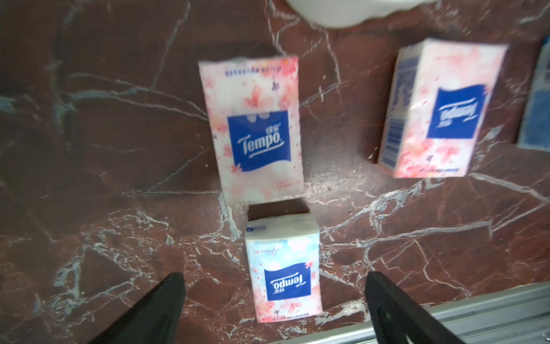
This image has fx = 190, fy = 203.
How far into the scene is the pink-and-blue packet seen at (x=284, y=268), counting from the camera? I'd estimate 13.5 centimeters.
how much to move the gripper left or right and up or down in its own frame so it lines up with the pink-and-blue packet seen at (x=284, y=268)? Move the gripper 0.7 centimeters right and 3.0 centimeters down.
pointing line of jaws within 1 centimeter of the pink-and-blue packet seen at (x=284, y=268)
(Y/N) N
